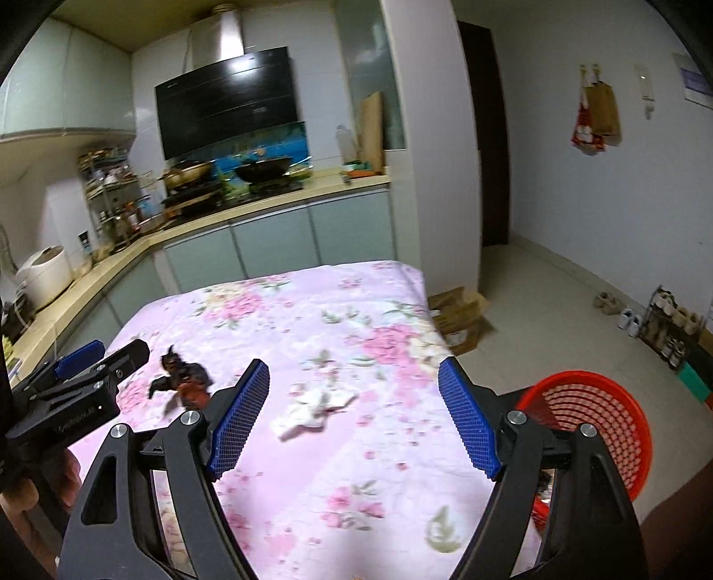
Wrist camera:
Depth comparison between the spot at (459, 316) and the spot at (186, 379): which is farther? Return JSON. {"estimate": "spot at (459, 316)"}
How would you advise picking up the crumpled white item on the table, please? Pinch it gently from above.
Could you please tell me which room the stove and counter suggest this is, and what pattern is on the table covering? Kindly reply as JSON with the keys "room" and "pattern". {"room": "kitchen", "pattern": "floral"}
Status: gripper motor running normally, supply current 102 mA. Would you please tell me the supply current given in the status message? The supply current is 102 mA.
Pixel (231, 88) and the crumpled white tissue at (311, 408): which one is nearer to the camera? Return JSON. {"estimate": "crumpled white tissue at (311, 408)"}
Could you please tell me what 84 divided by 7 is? It is 12.
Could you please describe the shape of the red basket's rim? The red basket's rim is round.
